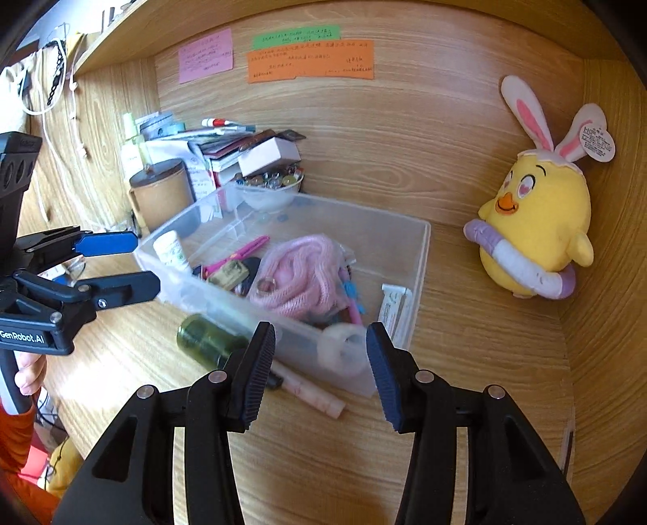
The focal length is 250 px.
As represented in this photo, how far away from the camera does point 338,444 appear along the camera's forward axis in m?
0.148

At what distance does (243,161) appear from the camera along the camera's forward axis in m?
0.341

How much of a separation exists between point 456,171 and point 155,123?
1.777ft

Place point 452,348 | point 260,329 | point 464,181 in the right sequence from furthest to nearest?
point 464,181 > point 452,348 > point 260,329

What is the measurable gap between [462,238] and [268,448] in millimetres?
363

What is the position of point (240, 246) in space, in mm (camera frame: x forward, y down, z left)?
(322, -29, 104)

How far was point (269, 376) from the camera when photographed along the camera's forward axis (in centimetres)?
16.7

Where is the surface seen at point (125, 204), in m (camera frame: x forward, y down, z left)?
(0.408, -0.137, 0.417)

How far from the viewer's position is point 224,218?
0.315 meters

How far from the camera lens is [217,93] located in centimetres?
35.0

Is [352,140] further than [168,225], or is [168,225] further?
[352,140]

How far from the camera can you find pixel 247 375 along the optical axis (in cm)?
7.8

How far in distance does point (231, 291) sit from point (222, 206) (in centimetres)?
13.3

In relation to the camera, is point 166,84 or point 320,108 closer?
point 320,108

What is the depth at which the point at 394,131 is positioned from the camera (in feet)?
1.005

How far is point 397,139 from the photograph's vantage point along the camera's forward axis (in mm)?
312

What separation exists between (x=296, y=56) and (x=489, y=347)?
451 mm

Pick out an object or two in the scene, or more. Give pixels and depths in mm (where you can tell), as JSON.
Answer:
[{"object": "clear plastic bin", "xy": [421, 259]}, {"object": "yellow chick plush", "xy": [538, 226]}, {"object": "pink rope", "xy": [303, 275]}, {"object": "white tape roll", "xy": [344, 349], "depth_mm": 136}, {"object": "dark green bottle", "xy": [208, 339], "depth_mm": 175}, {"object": "pink tube", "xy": [311, 394], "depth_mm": 167}]
